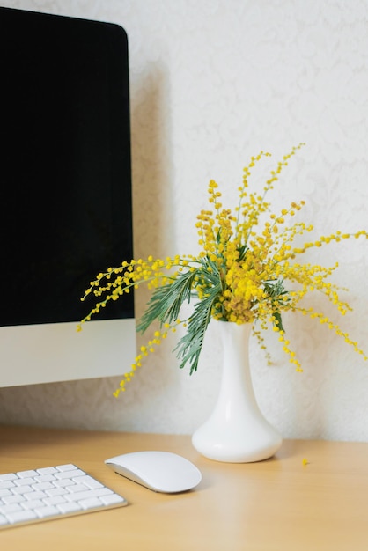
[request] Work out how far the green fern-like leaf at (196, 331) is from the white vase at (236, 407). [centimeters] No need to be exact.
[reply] Around 11 cm, point to point.
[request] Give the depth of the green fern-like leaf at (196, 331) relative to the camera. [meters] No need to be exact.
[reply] Around 1.11 m.
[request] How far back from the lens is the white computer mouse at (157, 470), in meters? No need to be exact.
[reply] Approximately 1.03 m.
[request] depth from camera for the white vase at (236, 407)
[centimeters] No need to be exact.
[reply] About 114 cm.
